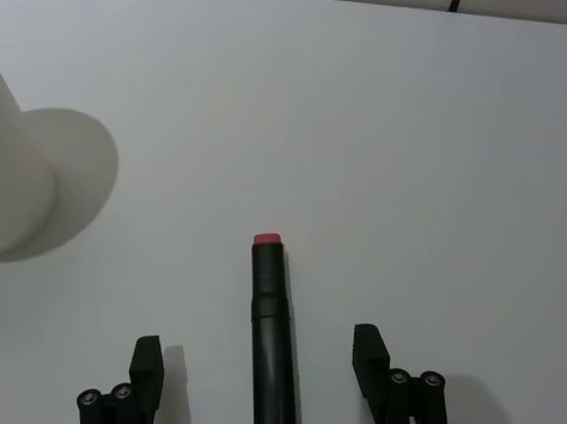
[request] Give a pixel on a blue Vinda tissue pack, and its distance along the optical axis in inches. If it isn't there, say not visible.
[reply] not visible
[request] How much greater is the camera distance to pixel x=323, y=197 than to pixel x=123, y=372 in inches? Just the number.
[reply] 1.7
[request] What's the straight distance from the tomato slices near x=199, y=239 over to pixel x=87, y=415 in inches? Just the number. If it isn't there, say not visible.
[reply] not visible
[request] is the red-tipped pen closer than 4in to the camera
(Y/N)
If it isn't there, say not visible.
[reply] N
